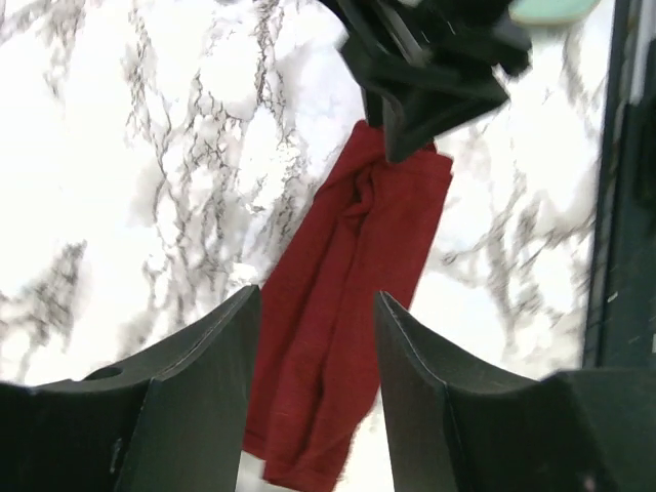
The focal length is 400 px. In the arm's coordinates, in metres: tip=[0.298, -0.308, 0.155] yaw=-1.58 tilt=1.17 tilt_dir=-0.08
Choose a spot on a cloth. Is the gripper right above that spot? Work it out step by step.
Cloth: at (361, 243)
Where the gripper would land: (293, 330)
Gap right in the picture ~ 0.046 m
Gap up in the picture ~ 0.060 m
Picture right, in the arm's axes = (cos(yaw), sin(yaw)) = (cos(-1.58), sin(-1.58)) = (-0.009, -1.000)
Picture up, in the arm's axes = (-sin(yaw), cos(yaw)) = (1.000, -0.009)
Move = gap right * picture right + gap up * picture up = 0.046 * (-0.009, -1.000) + 0.060 * (1.000, -0.009) = (0.060, -0.047) m
Goal = tip + move = (0.298, -0.308) + (0.060, -0.047) = (0.358, -0.355) m
Length of the move = sqrt(0.060**2 + (-0.047)**2) = 0.076 m
Lined up (within 0.02 m)? 0.076 >= 0.02, so no
